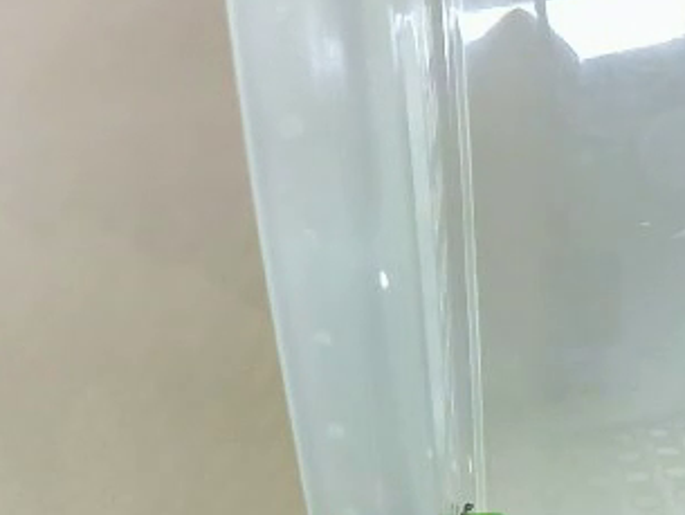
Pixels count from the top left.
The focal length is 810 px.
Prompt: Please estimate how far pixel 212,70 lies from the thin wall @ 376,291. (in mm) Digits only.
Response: 103

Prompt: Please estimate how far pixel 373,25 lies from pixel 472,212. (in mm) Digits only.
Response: 115

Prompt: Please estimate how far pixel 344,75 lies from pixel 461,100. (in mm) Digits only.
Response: 106

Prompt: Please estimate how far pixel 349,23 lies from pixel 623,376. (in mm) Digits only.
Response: 153

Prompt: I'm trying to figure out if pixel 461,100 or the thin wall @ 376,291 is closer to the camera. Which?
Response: thin wall @ 376,291

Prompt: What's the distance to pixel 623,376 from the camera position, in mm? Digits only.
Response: 197

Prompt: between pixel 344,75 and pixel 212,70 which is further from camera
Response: pixel 212,70

